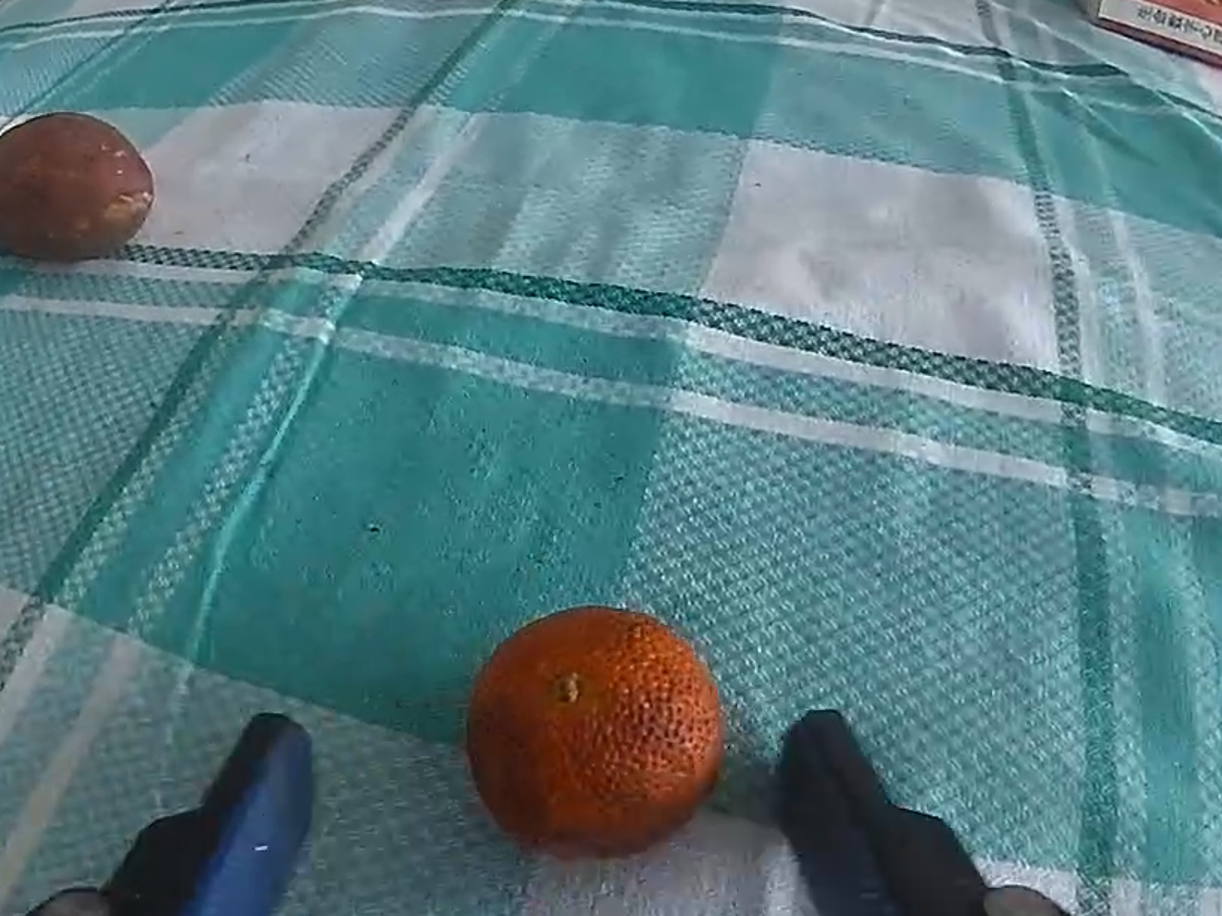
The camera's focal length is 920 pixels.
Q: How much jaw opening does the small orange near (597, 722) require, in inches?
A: I'd say 1.2 in.
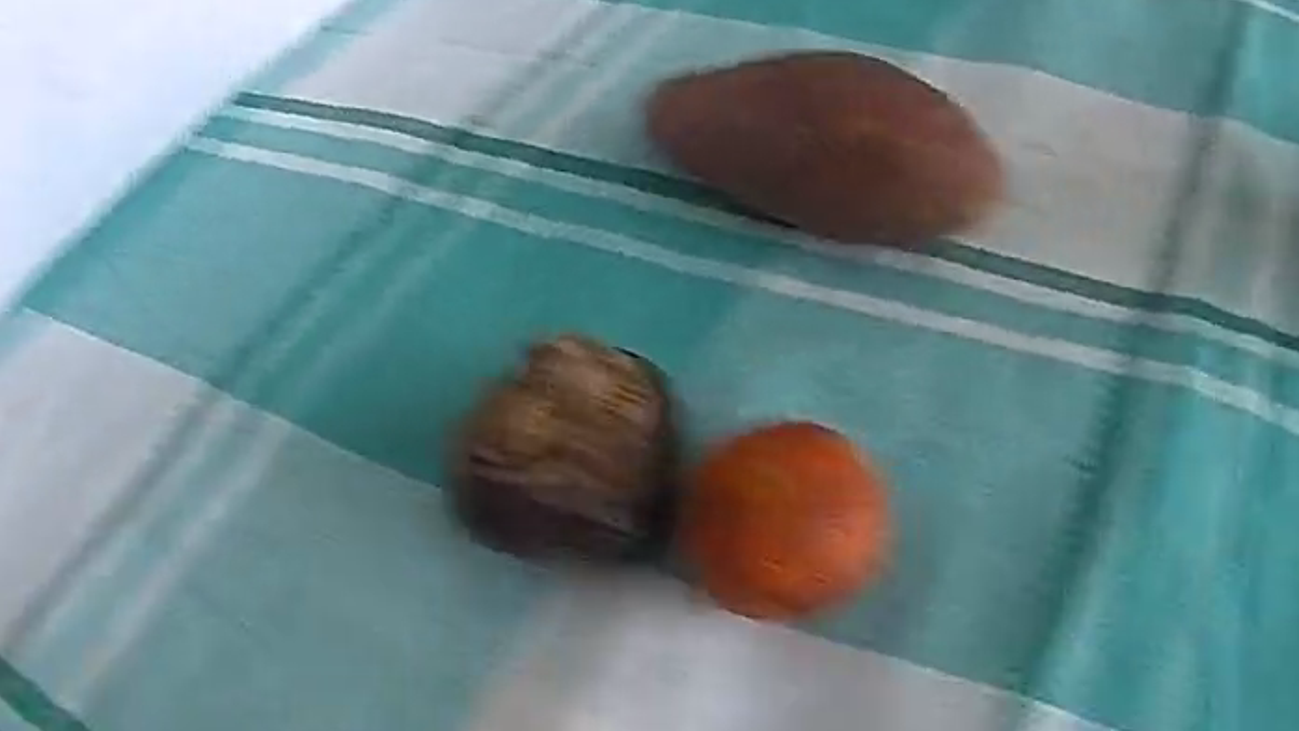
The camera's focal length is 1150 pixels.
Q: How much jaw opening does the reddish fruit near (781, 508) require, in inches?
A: I'd say 1.3 in.
